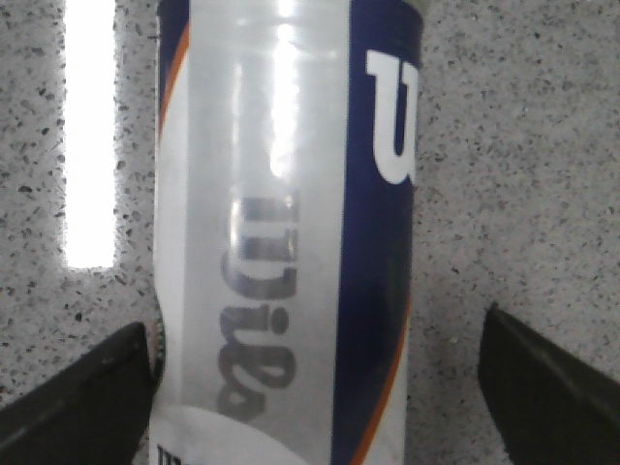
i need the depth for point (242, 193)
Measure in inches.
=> 3.4 in or so.
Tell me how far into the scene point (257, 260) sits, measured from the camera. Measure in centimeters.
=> I'd estimate 8.6 cm.
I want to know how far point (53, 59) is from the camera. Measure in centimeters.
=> I'd say 15.8 cm.
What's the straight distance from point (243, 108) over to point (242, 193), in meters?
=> Roughly 0.015 m.
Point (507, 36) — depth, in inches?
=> Approximately 7.6 in.
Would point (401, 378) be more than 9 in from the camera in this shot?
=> no
